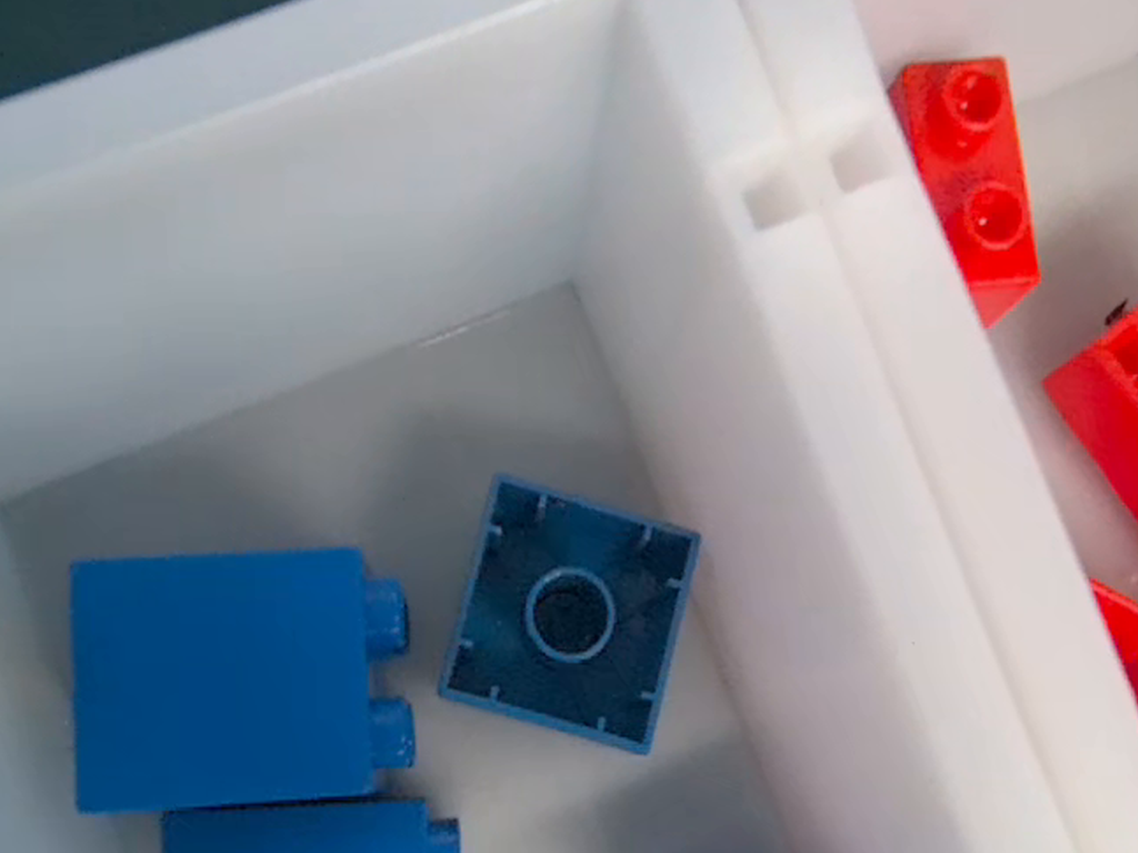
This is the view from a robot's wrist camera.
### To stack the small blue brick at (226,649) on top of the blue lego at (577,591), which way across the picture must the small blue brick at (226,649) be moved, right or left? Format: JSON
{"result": "right"}

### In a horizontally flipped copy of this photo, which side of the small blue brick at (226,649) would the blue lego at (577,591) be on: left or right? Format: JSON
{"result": "left"}

